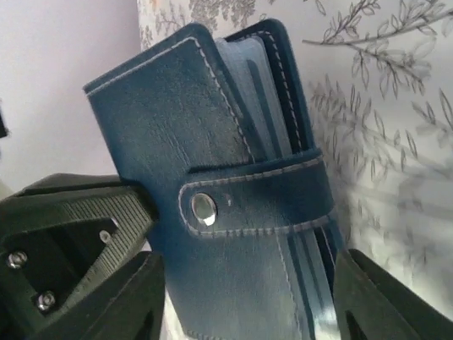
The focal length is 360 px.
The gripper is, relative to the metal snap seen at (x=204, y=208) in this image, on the right.
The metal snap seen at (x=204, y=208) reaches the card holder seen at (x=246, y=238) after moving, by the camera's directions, 0.013 metres right, 0.008 metres down and 0.006 metres back.
